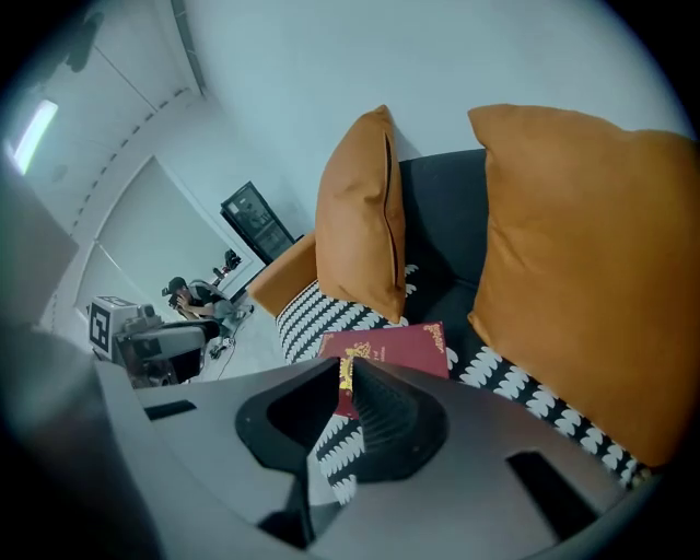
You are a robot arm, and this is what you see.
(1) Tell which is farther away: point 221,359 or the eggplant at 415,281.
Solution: I don't see the eggplant anywhere in the frame.
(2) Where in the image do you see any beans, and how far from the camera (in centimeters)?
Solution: I don't see any beans in this image.
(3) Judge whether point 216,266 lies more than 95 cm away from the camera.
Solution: yep
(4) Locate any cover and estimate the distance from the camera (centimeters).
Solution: 394,347, 29.3 cm
